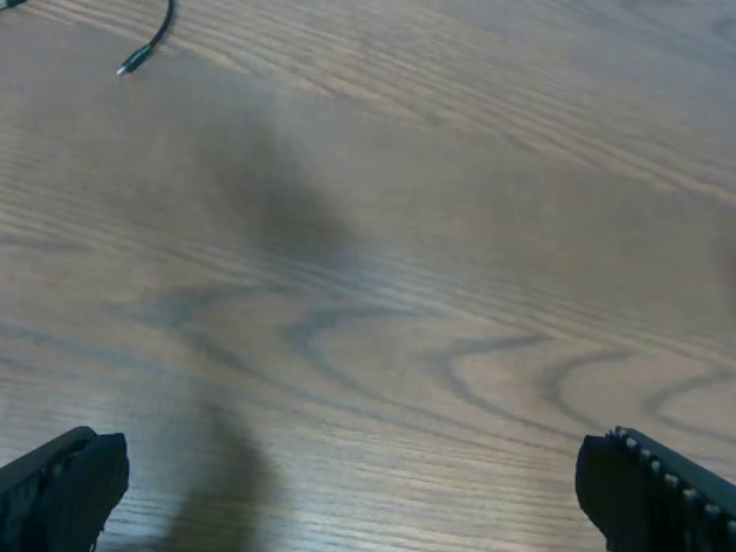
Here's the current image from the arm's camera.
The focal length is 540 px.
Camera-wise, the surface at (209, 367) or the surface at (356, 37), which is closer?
The surface at (209, 367)
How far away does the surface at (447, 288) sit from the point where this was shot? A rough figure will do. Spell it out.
Forty-four centimetres
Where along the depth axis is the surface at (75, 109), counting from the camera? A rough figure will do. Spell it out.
Forty centimetres
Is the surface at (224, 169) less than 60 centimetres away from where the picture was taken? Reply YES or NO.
YES
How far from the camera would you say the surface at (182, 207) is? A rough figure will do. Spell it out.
Forty centimetres
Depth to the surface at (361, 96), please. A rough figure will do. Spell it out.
Forty-eight centimetres
